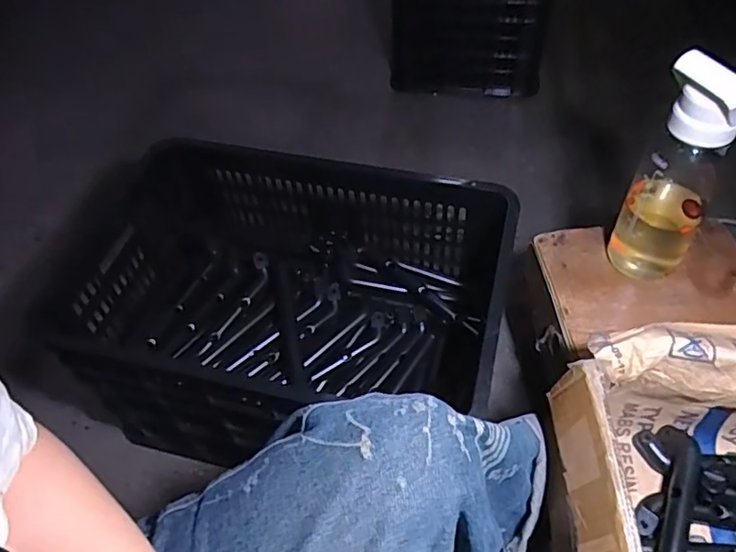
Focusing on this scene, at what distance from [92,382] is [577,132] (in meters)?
1.111

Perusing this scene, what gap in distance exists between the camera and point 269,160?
0.858m

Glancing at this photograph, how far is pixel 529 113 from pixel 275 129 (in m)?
0.621

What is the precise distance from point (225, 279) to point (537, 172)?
27.67 inches

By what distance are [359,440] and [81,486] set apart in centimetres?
17.1

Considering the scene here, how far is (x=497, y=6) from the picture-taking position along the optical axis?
4.106ft

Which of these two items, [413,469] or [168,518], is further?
[168,518]

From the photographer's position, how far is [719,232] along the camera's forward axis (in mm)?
792

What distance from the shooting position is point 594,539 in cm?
47.8

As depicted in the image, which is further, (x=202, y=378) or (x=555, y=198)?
(x=555, y=198)

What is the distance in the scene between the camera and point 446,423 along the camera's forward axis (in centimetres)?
41.3

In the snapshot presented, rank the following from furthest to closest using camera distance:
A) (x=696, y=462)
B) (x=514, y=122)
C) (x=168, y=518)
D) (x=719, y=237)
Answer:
(x=514, y=122), (x=719, y=237), (x=696, y=462), (x=168, y=518)

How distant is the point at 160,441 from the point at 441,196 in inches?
21.48

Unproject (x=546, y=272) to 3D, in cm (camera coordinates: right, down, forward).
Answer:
(23.6, -0.4, 76.4)

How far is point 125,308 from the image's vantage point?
0.830 meters

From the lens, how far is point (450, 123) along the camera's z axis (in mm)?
1389

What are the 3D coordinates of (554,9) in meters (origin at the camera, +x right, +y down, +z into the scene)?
(0.385, -0.551, 1.196)

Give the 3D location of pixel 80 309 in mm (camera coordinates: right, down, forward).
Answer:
(-376, 44, 770)

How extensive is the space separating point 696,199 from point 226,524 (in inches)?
24.31

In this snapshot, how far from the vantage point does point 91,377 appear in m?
0.729

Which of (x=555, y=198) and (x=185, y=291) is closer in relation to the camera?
(x=185, y=291)

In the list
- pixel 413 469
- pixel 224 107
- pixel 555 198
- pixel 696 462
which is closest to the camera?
pixel 413 469

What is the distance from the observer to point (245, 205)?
0.955m
